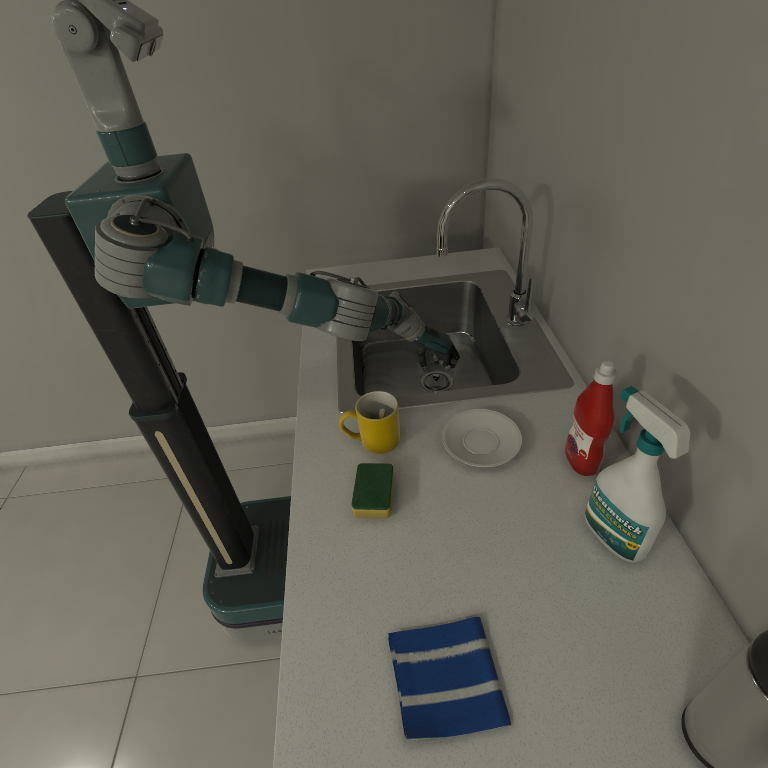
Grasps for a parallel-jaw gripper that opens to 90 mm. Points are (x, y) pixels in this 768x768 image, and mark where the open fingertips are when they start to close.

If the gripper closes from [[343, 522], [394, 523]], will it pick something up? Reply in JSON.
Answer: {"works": false, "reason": "slips"}

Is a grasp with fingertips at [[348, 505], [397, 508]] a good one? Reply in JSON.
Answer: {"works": true}

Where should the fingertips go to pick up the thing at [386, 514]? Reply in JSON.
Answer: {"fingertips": [[350, 492], [398, 494]]}

